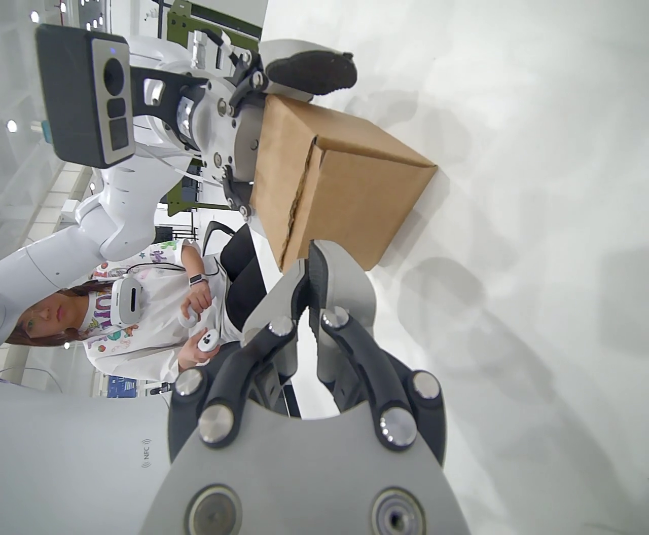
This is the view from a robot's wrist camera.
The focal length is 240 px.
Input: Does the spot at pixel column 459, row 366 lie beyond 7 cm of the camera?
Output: Yes.
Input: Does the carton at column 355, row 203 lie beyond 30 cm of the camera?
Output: No.
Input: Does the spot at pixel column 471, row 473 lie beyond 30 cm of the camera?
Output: No.
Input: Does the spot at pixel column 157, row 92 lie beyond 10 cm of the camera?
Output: Yes.
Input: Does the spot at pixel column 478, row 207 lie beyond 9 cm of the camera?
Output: Yes.
